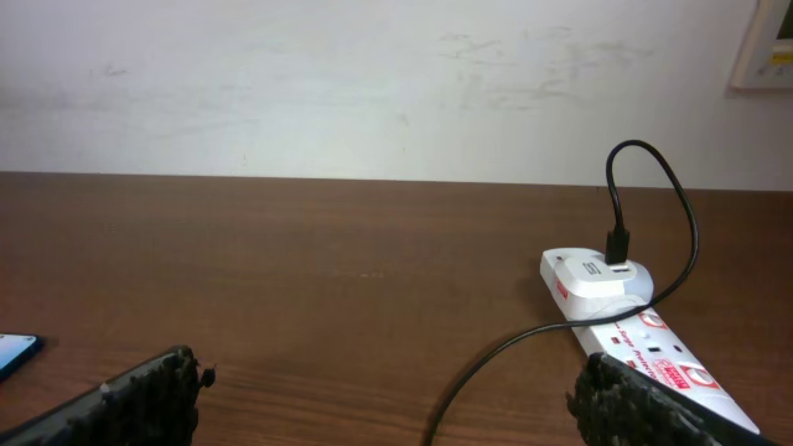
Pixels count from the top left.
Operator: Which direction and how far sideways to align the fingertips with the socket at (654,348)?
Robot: About 188 millimeters to the right, I think.
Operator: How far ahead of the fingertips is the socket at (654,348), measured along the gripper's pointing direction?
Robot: That'd be 153 millimeters.
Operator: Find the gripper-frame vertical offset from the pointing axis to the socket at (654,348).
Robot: Shift 132 millimeters down.
